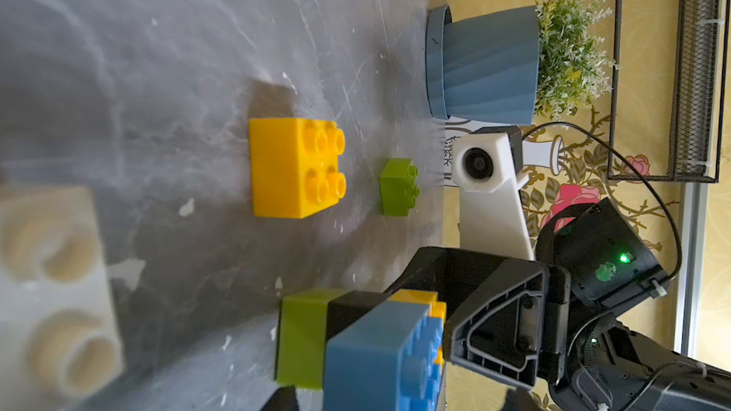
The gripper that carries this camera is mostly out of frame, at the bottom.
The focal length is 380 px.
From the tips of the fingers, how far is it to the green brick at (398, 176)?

189 mm

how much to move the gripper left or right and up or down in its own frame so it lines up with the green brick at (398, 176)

3 mm right / 22 mm down

